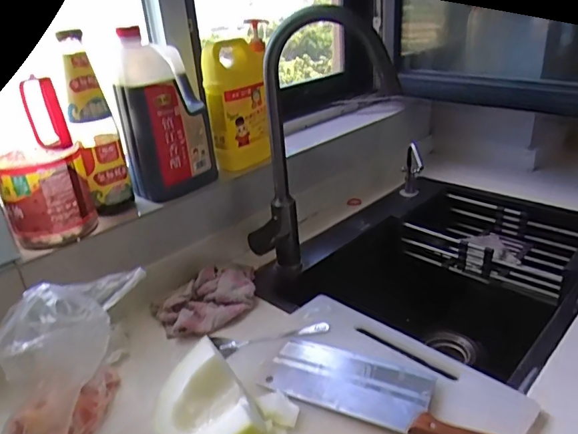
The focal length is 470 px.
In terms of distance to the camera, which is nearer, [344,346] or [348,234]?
[344,346]

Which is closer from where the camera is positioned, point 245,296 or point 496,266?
point 245,296

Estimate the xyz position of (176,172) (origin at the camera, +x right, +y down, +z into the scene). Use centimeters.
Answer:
(-18.7, -7.4, 78.4)

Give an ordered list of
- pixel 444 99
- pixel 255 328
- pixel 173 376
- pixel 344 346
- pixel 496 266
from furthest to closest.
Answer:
1. pixel 444 99
2. pixel 496 266
3. pixel 255 328
4. pixel 344 346
5. pixel 173 376

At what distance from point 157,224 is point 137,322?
0.182 m

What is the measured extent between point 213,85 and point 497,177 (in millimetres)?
823

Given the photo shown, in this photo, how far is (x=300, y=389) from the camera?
55.3cm

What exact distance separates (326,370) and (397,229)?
0.486 metres

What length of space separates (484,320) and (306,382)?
616 millimetres

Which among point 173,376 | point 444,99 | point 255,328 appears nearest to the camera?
point 173,376

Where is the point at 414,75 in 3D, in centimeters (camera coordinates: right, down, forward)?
(30.9, -35.1, 116.3)

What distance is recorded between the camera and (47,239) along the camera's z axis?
26.07 inches

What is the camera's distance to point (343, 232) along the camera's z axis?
936 mm

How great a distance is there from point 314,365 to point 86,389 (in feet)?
0.898

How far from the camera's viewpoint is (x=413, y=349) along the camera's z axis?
0.614 meters

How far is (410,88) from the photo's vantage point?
3.939 feet

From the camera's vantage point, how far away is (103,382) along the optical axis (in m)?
0.578

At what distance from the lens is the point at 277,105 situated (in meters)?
0.718

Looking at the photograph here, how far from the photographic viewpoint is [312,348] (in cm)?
61.9

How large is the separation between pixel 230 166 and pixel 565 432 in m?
0.645

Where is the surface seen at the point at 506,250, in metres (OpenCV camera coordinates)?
(0.454, 0.070, 0.980)

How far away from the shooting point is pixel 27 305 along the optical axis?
438 millimetres

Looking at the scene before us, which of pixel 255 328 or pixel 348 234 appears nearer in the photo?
pixel 255 328
